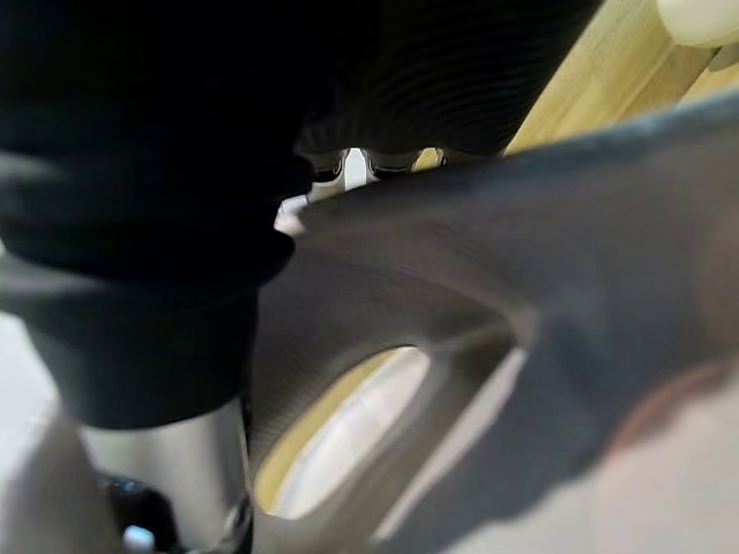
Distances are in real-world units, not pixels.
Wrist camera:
The vector from the spot at (357, 122) to the spot at (684, 185) has a length of 9.9 cm.
Relative to the camera, the spot at (229, 441) sits at a depth of 6.3 cm.
Relative to the camera, the spot at (634, 165) sits at a depth of 9.8 cm.
The range from the camera to the spot at (349, 132) is 7.0 cm.
From where the picture was taken, the spot at (676, 54) is about 12.6 cm away.
